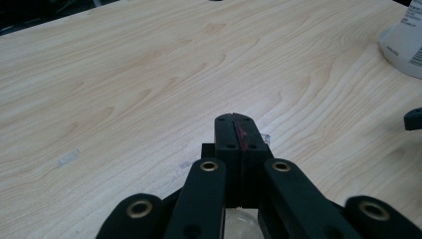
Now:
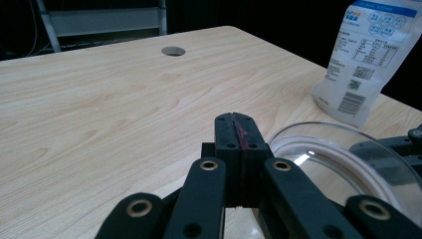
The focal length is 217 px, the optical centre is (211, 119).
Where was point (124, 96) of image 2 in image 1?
[171, 51]
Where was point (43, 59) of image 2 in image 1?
[90, 14]
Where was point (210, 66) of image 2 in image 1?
[257, 11]
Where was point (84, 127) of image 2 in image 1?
[139, 87]
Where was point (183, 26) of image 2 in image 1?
out of view
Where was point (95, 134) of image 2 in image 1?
[150, 93]
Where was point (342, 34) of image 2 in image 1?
out of view
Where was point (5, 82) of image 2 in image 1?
[65, 42]
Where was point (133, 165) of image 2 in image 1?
[188, 124]
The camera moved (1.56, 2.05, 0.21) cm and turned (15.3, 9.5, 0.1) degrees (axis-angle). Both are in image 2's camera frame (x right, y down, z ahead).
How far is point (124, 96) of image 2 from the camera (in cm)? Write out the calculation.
Match in image 1: (171, 51)
Lens distortion: small
With the camera's turn undone = (171, 51) rotated by (-15.3, -9.5, -0.1) degrees = (135, 110)
Parallax in y = 110 − 96 = 14 px
Pixels from centre = 110 − 119 = -9 px
Depth = (focal length × move down − pixels from centre × move ahead) ÷ parallax = (217 × 2.05 − (-9) × 0.21) ÷ 14 = (444.85 − (-1.89)) ÷ 14 = 446.74 ÷ 14 = 31.9 cm
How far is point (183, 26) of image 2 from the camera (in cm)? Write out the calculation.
Match in image 1: out of view, so can't triangulate
Depth by eye ≈ 193.2 cm
